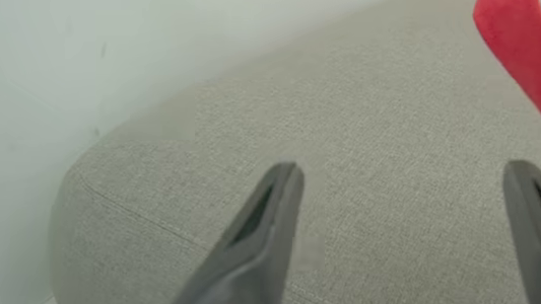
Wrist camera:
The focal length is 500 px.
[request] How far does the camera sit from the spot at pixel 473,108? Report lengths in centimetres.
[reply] 46.2 cm
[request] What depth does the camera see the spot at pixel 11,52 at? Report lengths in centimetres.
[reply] 54.9 cm
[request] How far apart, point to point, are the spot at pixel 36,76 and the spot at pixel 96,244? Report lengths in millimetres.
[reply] 224 mm
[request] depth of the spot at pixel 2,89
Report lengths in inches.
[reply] 21.9 in
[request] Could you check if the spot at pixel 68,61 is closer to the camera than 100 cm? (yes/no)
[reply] Yes
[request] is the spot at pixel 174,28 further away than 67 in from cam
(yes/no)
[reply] No
